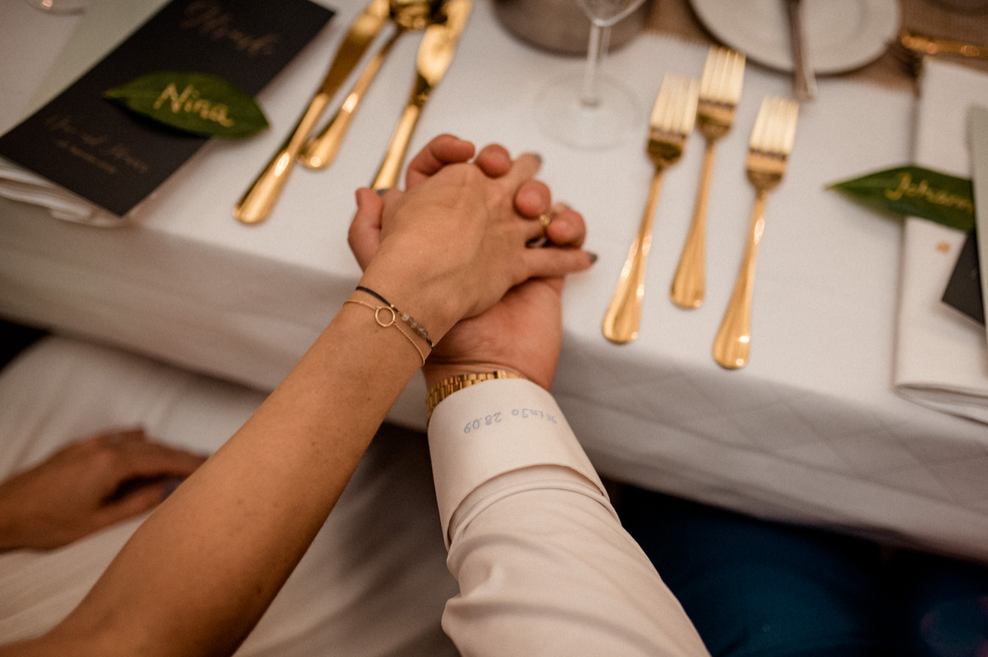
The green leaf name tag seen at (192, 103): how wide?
Around 0.039m, I'd say.
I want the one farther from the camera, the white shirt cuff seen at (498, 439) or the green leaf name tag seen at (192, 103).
Farther: the green leaf name tag
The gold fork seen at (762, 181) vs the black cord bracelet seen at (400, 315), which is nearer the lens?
The closer one is the black cord bracelet.
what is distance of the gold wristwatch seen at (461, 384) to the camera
0.385m or so.
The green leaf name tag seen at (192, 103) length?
Best guess, 0.107m.
